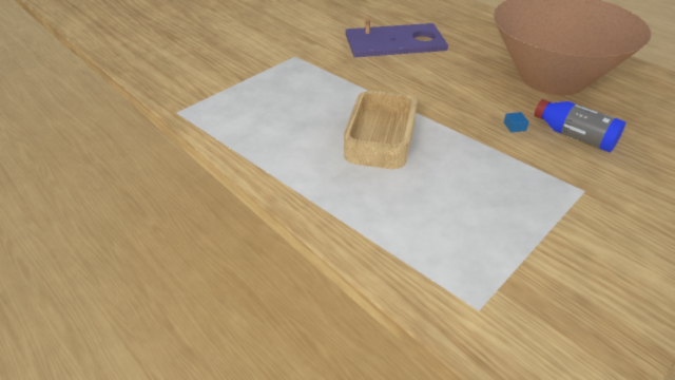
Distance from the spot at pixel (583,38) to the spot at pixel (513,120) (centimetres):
28.9 centimeters
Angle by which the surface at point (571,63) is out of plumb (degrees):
32 deg
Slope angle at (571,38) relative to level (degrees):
57 deg
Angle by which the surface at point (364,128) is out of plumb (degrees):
89 deg
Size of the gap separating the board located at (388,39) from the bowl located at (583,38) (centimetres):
12.1 centimeters
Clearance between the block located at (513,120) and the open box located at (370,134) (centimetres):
14.5 centimeters
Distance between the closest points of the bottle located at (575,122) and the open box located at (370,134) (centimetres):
18.8 centimeters
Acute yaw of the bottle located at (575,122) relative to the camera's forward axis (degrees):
49 deg
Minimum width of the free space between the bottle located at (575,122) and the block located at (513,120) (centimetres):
1.5 centimeters
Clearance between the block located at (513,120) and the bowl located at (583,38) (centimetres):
8.3 centimeters
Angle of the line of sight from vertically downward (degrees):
49 deg
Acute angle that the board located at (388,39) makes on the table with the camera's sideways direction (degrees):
8 deg
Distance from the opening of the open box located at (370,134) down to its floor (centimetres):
3.1 centimeters
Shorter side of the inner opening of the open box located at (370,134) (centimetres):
7.9 centimeters
